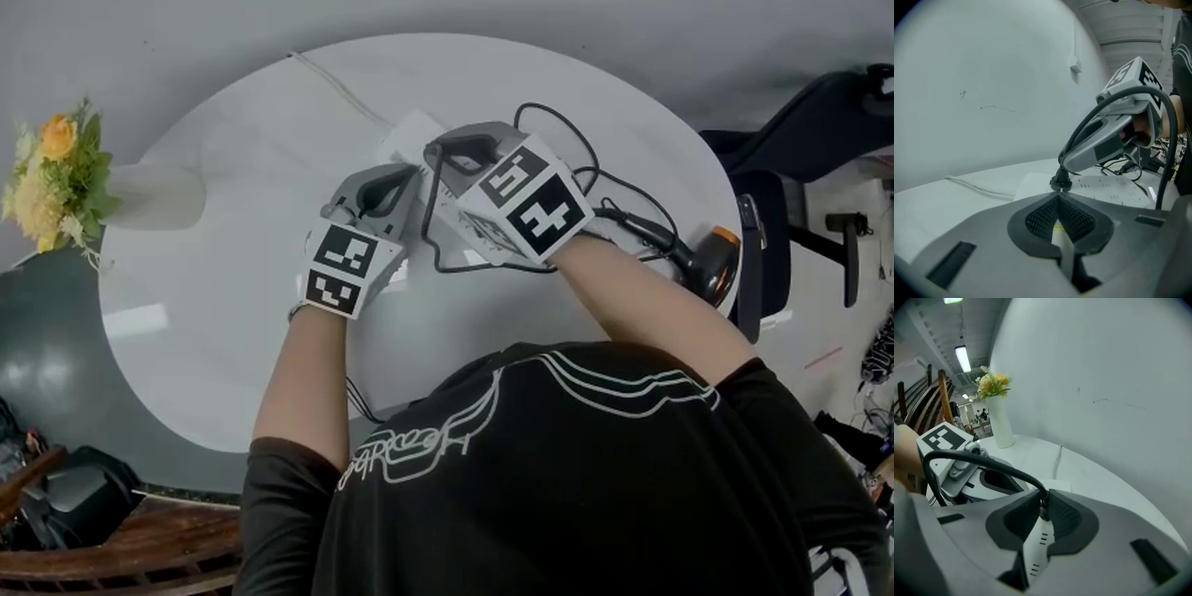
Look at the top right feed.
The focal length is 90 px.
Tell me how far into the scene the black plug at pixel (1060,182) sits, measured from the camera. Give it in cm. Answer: 13.0 centimetres
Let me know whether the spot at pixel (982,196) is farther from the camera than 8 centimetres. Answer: Yes
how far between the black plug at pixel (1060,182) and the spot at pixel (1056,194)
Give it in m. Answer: 0.033 metres
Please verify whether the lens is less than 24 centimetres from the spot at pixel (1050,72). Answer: No
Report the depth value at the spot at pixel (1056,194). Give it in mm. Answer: 99 millimetres
